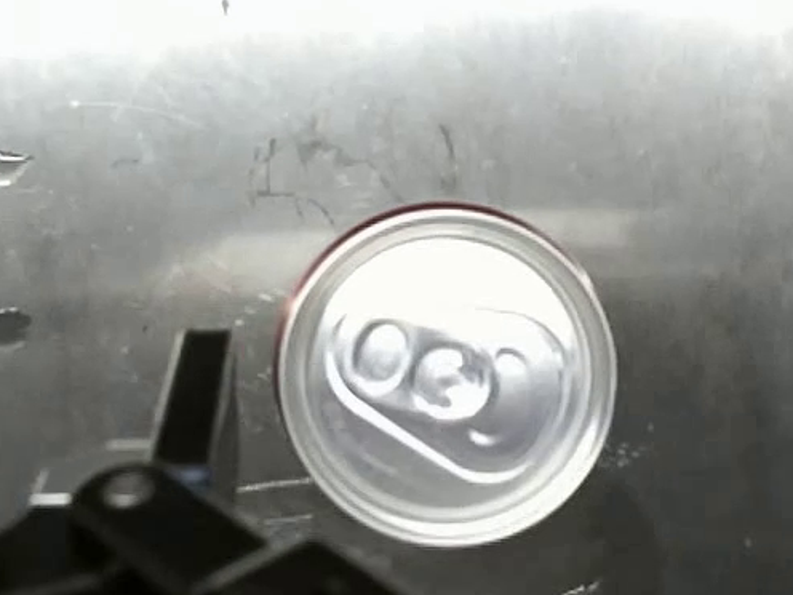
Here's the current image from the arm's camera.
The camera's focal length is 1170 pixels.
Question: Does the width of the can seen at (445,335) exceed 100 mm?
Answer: no

